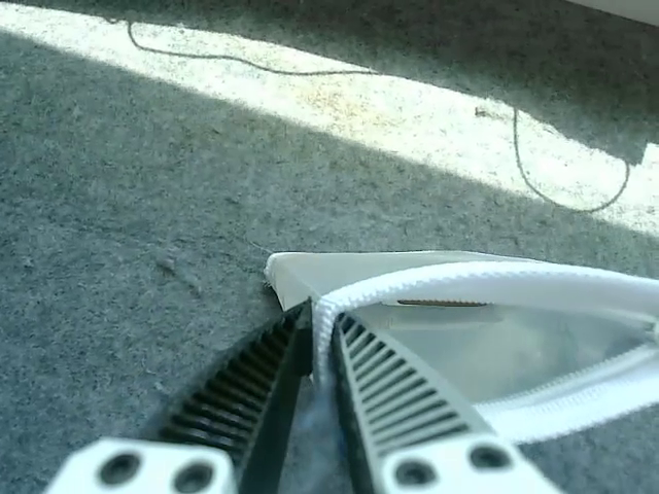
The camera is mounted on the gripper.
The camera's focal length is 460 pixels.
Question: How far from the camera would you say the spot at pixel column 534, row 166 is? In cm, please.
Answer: 37.2 centimetres

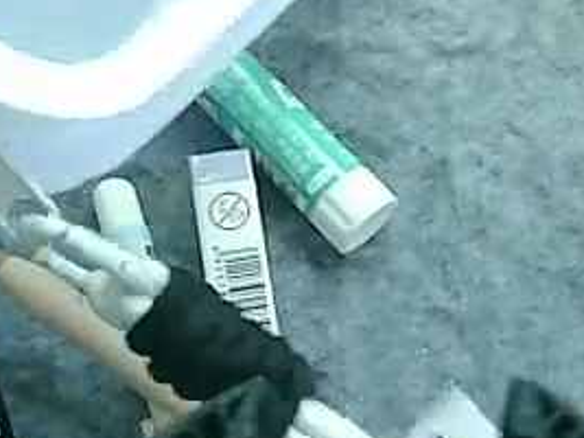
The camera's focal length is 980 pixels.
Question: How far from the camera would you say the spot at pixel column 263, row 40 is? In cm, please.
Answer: 27.7 centimetres

